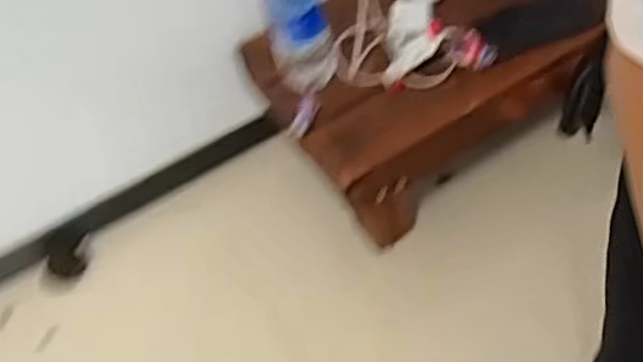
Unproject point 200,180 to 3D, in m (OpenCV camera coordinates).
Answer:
(-0.166, -0.004, 1.121)

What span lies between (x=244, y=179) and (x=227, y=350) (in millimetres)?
244

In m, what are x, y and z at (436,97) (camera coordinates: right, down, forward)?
(0.137, -0.100, 0.885)

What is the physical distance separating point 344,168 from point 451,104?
0.148m

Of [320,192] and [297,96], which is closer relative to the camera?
[297,96]

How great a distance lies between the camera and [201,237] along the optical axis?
1078 mm

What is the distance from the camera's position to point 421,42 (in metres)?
0.889

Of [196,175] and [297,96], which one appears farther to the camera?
[196,175]

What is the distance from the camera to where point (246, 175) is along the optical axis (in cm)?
111.1

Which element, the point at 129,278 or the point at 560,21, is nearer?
the point at 560,21

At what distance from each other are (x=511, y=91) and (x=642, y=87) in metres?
0.599

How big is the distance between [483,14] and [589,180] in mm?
279

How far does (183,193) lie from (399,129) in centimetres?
38.3

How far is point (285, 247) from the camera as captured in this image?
1052mm

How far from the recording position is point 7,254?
105.9 centimetres

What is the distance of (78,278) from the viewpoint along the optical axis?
1.072 metres

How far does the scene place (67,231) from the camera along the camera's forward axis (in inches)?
42.73

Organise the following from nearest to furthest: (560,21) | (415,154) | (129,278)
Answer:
(415,154) → (560,21) → (129,278)

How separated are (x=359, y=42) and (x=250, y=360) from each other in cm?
41.8

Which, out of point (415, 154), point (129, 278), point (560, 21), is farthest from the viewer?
point (129, 278)

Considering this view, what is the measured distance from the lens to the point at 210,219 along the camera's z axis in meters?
1.091

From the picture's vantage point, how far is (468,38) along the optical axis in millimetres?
883

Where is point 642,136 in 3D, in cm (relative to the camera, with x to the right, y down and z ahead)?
(12.8, -1.7, 28.6)
